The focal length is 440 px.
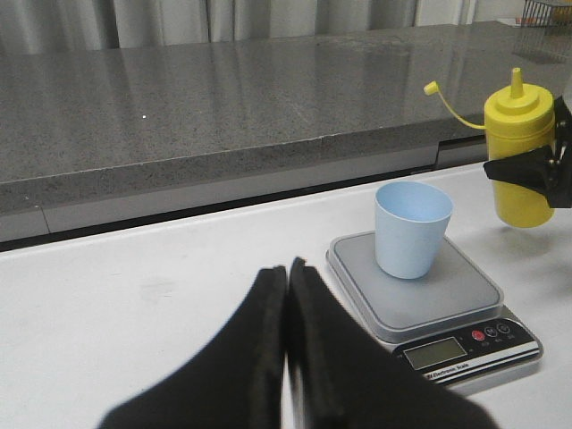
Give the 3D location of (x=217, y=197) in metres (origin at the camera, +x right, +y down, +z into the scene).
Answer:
(-0.099, 0.003, 0.629)

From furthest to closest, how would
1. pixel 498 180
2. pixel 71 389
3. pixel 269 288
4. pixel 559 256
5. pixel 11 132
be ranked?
pixel 11 132 → pixel 559 256 → pixel 498 180 → pixel 71 389 → pixel 269 288

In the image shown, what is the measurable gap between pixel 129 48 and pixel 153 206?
0.607m

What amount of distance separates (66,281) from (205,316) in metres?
0.178

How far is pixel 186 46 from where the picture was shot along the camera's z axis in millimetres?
1075

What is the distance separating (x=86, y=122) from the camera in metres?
0.665

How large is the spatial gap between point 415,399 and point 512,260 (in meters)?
0.541

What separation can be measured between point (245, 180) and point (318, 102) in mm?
210

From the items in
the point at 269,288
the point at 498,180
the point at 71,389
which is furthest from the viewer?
the point at 498,180

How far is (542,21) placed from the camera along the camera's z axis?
1.297 meters

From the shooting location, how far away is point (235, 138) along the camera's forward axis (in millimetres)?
616

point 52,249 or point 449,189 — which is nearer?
point 52,249

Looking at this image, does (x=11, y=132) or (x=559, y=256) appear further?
(x=11, y=132)

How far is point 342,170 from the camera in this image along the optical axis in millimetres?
680

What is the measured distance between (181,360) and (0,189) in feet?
0.988

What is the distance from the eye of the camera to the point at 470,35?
116.6cm

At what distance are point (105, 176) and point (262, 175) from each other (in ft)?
0.683

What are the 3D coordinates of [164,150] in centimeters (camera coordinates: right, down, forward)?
(-16.2, -5.9, 58.4)

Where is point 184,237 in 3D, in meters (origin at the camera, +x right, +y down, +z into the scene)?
(-0.136, 0.057, 0.582)

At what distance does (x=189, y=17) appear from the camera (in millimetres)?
1074

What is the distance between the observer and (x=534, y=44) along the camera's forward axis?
1.086m

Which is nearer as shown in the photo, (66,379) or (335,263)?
(66,379)

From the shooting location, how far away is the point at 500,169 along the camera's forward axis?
17.97 inches
